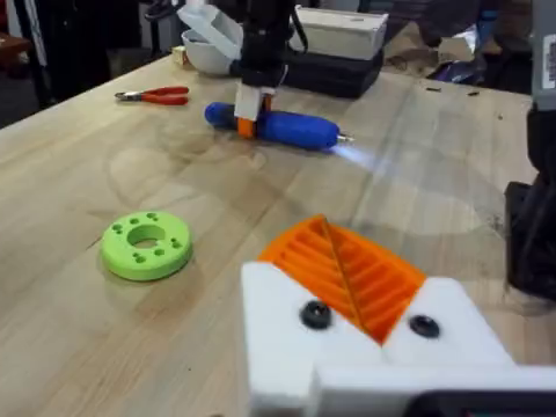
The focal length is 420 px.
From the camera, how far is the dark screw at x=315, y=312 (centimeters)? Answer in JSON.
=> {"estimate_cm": 11.2}
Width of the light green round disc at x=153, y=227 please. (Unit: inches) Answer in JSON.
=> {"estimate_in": 3.4}
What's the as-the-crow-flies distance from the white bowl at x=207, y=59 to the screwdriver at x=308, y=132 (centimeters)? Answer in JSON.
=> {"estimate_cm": 34.2}
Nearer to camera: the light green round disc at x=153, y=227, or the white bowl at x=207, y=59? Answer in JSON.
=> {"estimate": "light green round disc"}
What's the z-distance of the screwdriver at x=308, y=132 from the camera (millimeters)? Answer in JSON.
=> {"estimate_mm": 590}
